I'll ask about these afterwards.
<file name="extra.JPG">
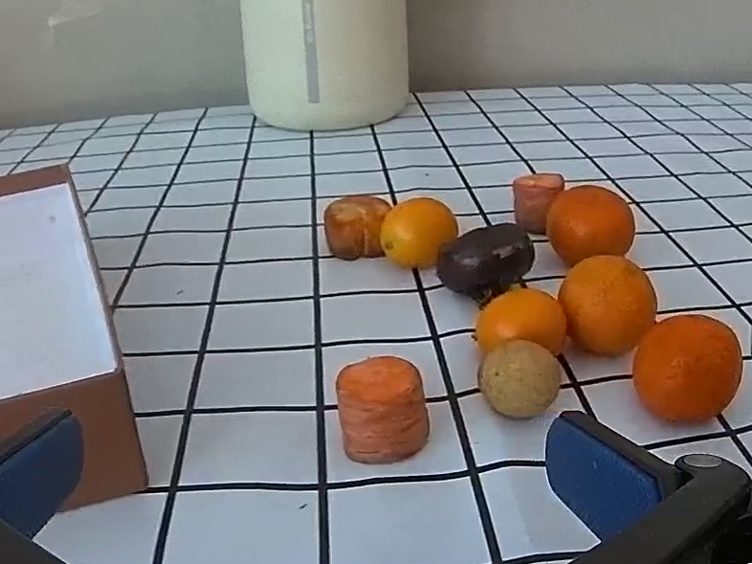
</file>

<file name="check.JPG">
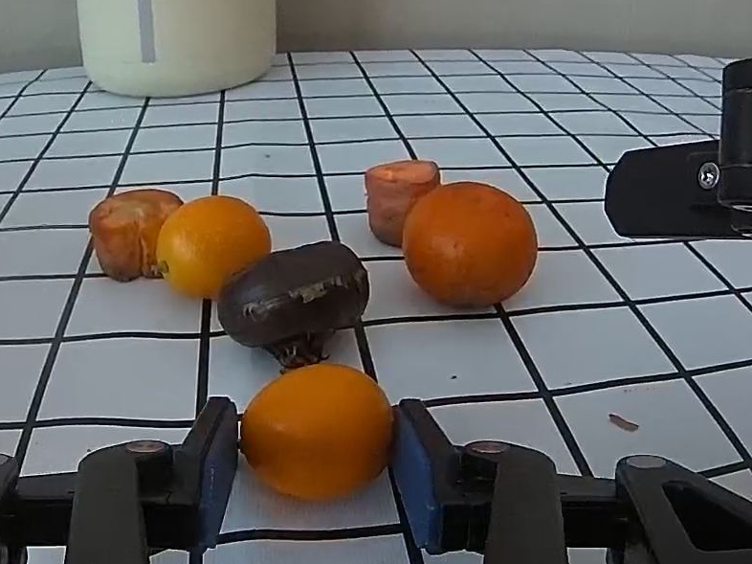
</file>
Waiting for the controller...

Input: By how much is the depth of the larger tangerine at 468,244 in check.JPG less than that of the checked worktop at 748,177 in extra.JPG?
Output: 8.1 inches
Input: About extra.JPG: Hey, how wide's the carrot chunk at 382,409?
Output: About 1.1 inches
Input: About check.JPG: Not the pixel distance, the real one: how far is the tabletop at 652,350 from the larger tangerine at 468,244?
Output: About 2.7 inches
